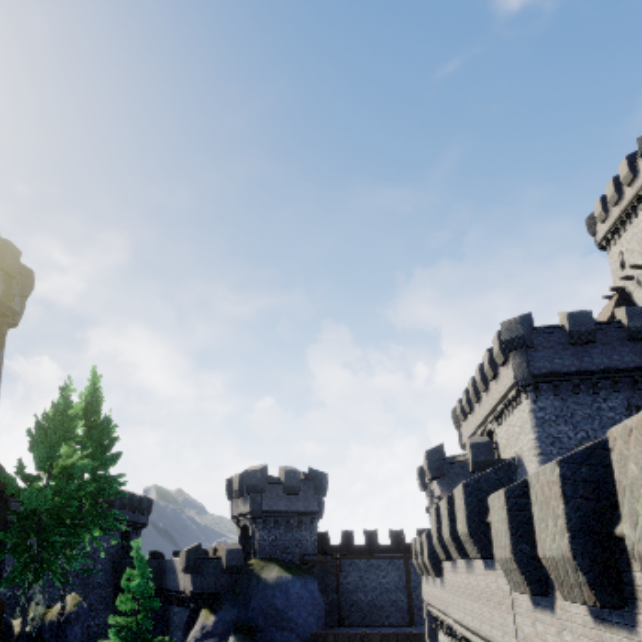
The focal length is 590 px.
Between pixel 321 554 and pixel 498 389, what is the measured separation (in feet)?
59.3

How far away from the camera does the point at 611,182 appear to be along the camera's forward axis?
50481mm

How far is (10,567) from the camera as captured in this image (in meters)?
49.7

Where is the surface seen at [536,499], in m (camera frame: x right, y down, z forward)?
(3.04, 2.61, 8.48)

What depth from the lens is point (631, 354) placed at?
34154mm

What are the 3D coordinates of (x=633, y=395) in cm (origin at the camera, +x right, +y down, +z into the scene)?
(1676, 434, 3365)

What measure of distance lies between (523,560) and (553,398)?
25693 mm

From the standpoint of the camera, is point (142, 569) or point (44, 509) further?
point (142, 569)

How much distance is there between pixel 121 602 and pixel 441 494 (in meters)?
22.5

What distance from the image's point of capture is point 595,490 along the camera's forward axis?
7470 mm

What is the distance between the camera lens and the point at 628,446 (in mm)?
5669

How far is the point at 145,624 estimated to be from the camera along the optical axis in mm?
35259

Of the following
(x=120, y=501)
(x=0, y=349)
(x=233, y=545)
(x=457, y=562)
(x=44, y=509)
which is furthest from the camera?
(x=120, y=501)

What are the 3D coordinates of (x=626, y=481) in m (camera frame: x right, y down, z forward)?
(2.84, 1.55, 5.70)

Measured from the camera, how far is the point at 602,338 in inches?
1364

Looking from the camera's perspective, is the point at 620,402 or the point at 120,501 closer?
the point at 620,402

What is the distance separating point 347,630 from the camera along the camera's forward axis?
37.1 metres

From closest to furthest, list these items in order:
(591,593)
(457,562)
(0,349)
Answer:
(591,593), (457,562), (0,349)

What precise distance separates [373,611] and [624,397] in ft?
77.9

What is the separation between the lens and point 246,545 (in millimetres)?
45325

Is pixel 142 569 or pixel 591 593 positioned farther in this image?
pixel 142 569

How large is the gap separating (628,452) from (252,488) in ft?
131

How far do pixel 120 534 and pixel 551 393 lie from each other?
4154cm
